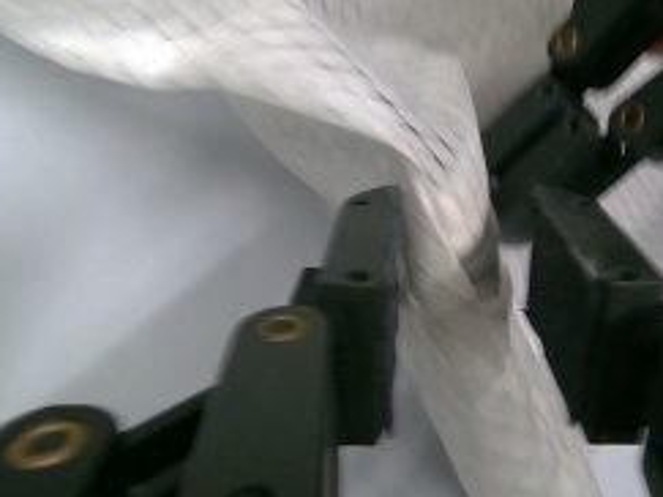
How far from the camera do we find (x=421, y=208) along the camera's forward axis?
0.319ft

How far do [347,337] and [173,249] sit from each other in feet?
0.29

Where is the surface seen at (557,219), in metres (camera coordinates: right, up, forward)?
(0.035, 0.004, 0.088)

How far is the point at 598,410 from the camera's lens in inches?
2.85

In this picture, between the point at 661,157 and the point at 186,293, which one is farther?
the point at 186,293

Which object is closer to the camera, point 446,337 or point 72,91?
point 446,337

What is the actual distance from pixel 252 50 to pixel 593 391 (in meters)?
0.08

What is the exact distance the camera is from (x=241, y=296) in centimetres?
15.2

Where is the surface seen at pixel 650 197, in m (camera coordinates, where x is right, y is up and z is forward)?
(0.115, 0.018, 0.198)

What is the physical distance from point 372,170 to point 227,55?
33 millimetres

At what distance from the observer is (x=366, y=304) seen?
7.3 centimetres

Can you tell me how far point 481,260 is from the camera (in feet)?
0.32

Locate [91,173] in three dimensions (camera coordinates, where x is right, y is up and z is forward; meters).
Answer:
(-0.058, 0.019, 0.156)

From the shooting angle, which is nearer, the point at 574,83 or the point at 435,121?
the point at 435,121

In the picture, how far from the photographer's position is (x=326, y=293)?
0.244 ft

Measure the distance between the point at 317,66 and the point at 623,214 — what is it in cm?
13.7

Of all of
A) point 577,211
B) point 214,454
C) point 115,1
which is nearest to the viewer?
point 214,454

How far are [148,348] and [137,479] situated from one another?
0.266 ft

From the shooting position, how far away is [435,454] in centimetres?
14.7

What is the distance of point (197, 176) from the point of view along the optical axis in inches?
6.37

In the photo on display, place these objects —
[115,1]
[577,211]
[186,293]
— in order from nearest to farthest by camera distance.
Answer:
[577,211] < [115,1] < [186,293]

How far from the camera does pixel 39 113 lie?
0.521ft

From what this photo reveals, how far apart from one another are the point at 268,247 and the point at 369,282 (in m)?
0.09
